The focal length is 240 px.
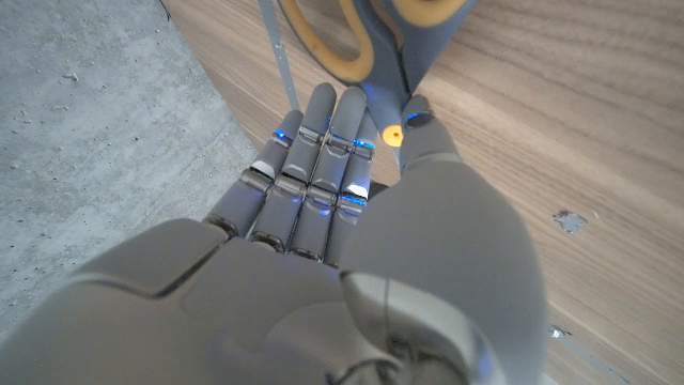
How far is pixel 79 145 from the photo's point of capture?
348 mm

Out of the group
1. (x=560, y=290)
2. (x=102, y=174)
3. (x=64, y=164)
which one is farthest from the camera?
(x=102, y=174)

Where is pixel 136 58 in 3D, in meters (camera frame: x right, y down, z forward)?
(-0.299, -0.189, 0.342)

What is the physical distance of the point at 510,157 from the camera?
0.16 meters

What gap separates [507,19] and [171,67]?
467 millimetres

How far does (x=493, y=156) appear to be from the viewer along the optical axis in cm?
16.4

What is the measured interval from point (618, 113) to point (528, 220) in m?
0.10

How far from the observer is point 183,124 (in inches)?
18.14

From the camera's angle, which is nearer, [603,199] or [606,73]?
[606,73]

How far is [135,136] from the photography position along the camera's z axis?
1.320 ft

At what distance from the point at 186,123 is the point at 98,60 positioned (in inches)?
6.16

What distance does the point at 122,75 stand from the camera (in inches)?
13.38

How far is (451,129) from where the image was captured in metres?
0.17

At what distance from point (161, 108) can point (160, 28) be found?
0.391ft

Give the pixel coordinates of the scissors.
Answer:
[373, 31]

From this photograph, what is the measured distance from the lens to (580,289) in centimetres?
21.6

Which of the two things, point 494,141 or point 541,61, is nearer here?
point 541,61

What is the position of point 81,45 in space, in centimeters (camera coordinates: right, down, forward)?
(-32.2, -17.6, 29.2)
